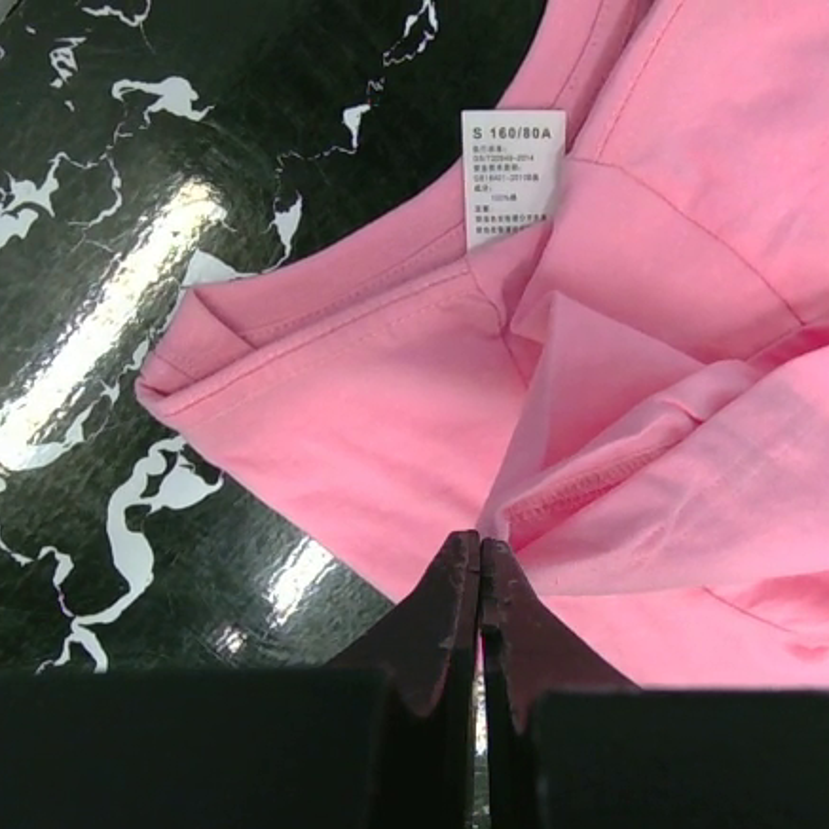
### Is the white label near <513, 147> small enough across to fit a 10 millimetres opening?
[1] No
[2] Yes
[1]

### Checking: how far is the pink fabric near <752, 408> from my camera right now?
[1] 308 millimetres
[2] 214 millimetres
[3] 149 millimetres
[2]

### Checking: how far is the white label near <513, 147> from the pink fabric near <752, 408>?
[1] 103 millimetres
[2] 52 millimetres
[1]

